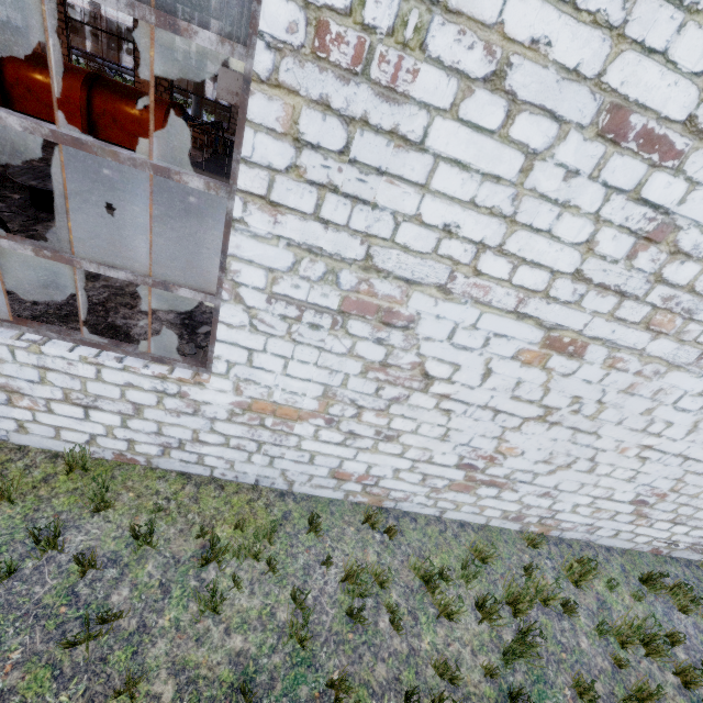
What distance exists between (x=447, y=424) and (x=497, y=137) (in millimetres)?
3163

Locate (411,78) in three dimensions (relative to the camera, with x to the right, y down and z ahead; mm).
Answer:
(422, -1926, 2480)

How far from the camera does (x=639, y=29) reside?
235 centimetres

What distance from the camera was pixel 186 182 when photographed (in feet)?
9.73

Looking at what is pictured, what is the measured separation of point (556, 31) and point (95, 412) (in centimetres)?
567

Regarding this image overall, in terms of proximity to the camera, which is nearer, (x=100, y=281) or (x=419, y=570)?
(x=419, y=570)

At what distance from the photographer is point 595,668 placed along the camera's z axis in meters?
4.69

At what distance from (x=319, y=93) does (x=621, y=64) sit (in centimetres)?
213

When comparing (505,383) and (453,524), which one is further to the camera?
(453,524)

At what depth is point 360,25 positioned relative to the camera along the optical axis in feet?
7.59

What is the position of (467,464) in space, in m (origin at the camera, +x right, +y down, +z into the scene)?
(1.65, 1.60, 5.00)

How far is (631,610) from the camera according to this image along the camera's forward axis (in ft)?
17.1

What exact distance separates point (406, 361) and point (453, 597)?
3230 millimetres

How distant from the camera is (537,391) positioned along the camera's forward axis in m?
4.23

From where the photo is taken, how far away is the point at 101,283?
7.09 meters

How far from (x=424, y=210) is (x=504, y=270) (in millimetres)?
993

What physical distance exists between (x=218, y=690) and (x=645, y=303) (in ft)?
18.7

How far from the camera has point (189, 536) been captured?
172 inches

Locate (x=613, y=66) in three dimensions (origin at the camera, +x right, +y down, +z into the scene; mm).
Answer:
(1837, -1999, 2465)

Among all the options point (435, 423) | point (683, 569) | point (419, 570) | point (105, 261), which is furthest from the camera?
point (683, 569)

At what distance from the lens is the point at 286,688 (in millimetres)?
3561

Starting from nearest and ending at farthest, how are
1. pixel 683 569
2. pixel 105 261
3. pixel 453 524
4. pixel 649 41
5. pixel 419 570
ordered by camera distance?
pixel 649 41 → pixel 105 261 → pixel 419 570 → pixel 453 524 → pixel 683 569

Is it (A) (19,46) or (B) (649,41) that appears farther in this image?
(A) (19,46)
